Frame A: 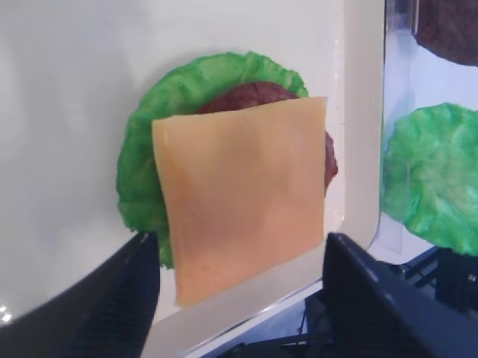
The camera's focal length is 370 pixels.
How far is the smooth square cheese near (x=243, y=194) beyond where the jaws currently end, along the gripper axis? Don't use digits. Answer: Four centimetres.
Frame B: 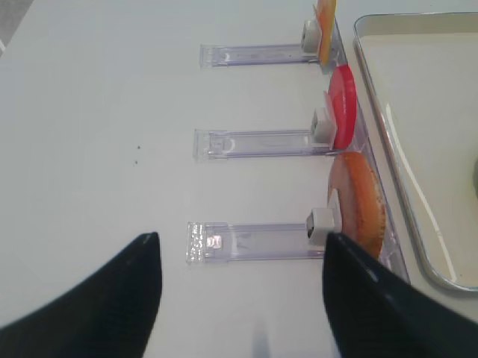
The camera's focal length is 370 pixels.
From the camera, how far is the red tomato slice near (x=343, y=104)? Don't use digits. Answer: Thirty-four centimetres.
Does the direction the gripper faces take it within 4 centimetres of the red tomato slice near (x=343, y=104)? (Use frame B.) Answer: No.
